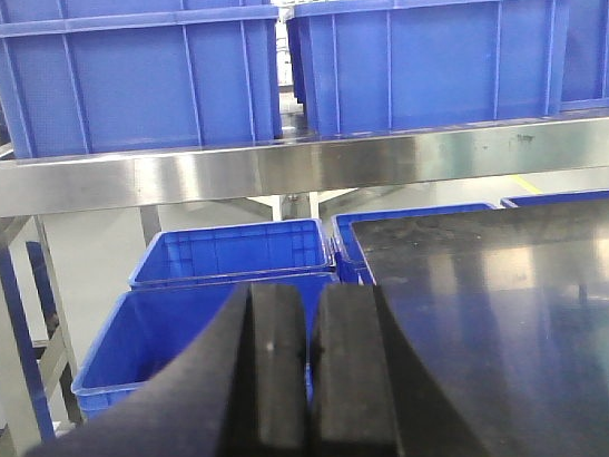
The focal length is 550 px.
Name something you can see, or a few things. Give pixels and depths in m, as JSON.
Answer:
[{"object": "steel table", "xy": [504, 323], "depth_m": 0.431}]

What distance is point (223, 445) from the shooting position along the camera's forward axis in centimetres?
6.5

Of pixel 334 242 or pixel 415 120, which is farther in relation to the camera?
pixel 334 242

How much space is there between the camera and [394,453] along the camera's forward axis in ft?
0.232

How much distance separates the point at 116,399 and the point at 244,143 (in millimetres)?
424

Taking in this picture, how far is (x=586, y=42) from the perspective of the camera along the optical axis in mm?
782

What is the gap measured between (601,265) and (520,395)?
21.5 centimetres

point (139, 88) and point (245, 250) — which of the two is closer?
point (139, 88)

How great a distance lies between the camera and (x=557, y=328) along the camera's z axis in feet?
1.372

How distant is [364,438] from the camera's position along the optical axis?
0.074m

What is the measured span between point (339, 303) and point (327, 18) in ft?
1.966

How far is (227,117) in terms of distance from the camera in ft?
2.166

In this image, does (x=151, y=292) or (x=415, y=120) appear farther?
(x=151, y=292)

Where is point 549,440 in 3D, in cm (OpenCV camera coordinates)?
(13.5, 11.7, 31.5)

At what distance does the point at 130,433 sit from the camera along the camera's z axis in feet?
0.211

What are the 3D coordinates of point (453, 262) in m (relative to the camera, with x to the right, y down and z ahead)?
(0.144, 0.032, 0.537)

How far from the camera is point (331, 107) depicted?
2.225 ft

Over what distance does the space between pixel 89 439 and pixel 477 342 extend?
1.256 ft
